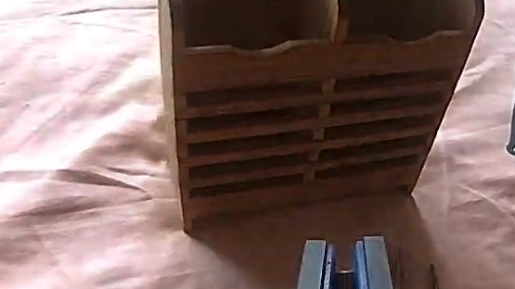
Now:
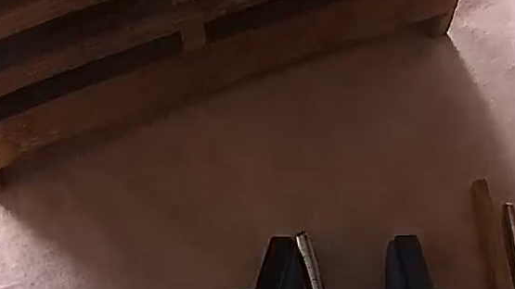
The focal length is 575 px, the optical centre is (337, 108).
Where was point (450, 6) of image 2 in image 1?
[414, 180]
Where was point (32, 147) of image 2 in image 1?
[221, 211]
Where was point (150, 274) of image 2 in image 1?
[273, 274]
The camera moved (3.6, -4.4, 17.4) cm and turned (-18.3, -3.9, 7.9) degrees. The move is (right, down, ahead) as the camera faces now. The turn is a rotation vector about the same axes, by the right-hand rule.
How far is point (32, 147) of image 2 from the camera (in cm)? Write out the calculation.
Match in image 1: (221, 211)
Lens distortion: too large to triangulate
Depth ≈ 12.5 cm
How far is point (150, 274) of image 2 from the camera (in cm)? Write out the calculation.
Match in image 1: (273, 274)
Lens distortion: too large to triangulate
Depth ≈ 12.2 cm
